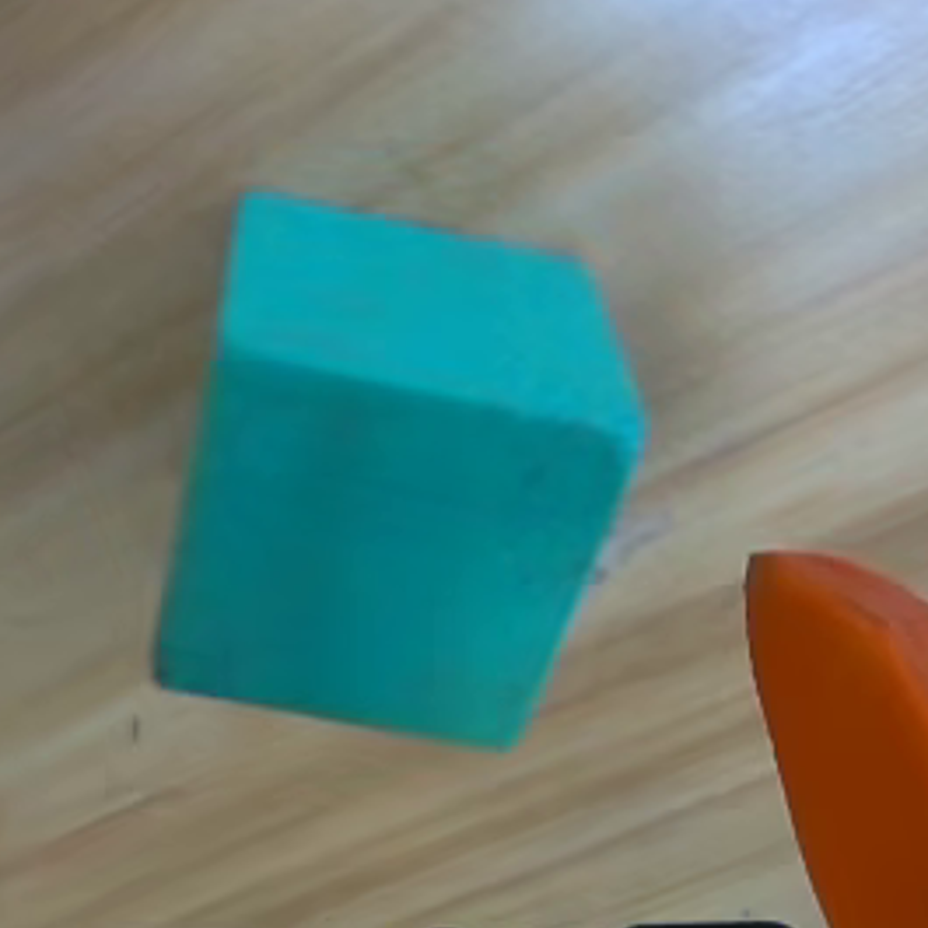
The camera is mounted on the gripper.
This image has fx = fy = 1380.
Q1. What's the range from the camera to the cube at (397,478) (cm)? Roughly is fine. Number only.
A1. 13

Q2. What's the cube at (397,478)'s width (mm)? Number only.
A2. 40

